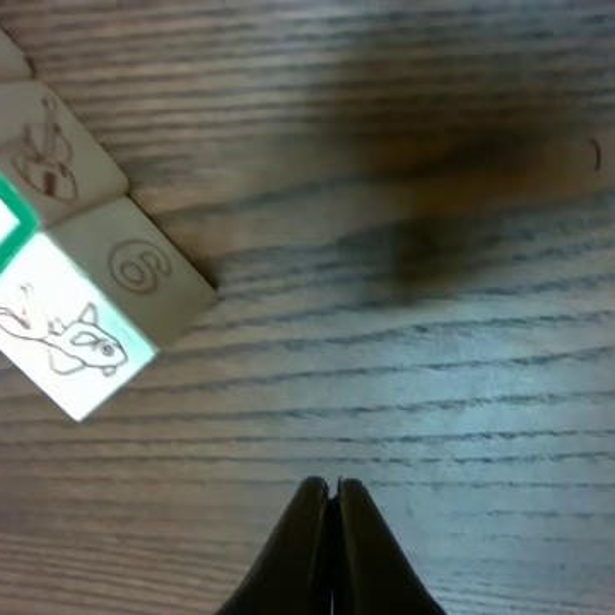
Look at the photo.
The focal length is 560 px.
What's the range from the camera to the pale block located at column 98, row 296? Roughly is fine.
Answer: 9 cm
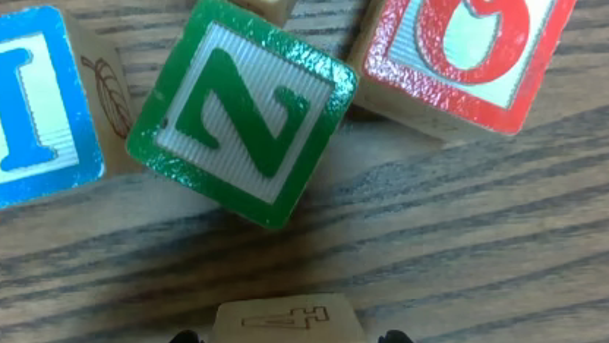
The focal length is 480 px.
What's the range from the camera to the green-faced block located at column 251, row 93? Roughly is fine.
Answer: 8 cm
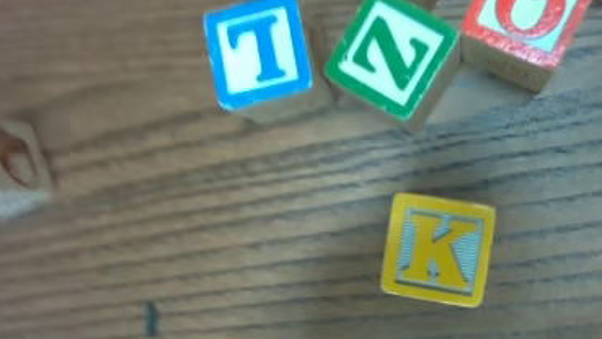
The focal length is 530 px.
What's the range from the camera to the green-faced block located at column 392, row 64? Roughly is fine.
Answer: 15 cm
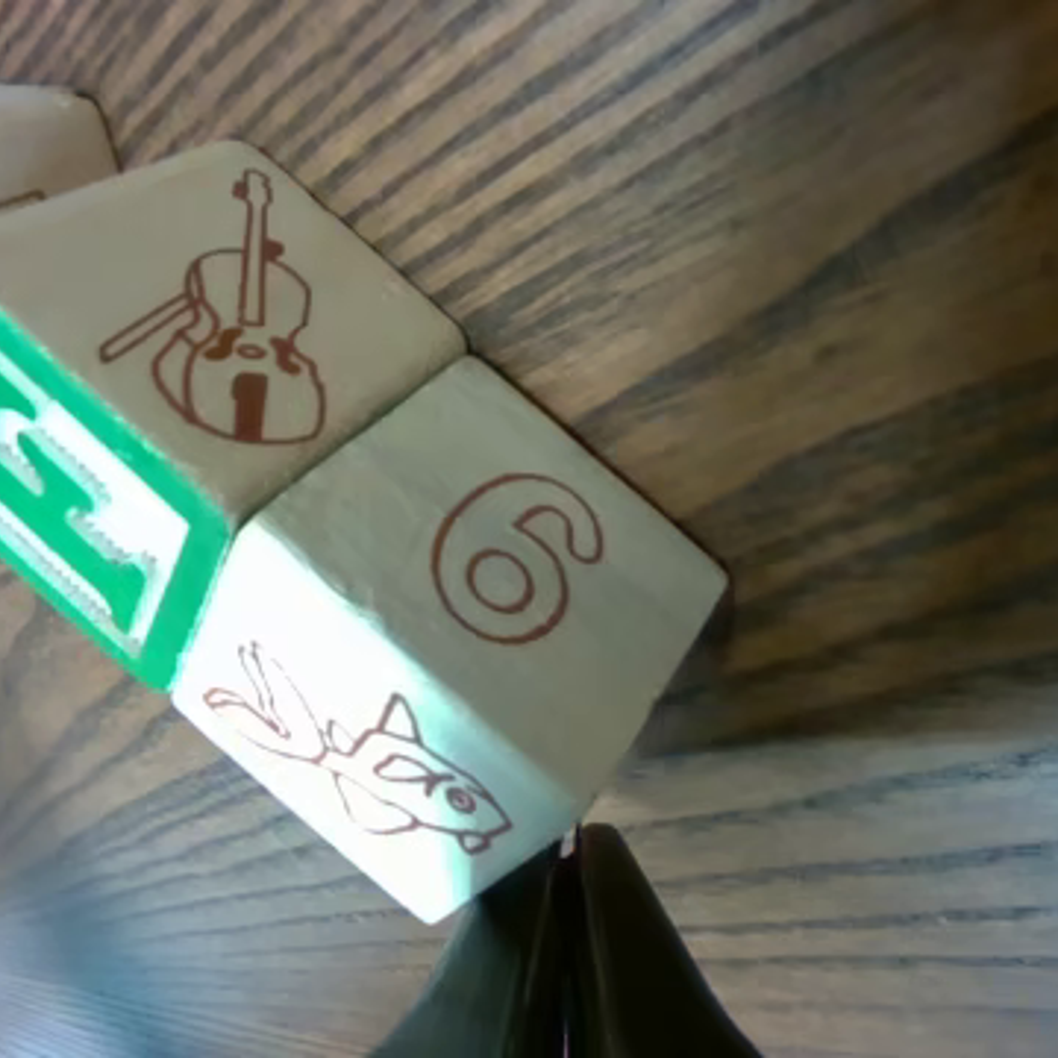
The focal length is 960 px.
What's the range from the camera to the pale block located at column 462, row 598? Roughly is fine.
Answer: 7 cm
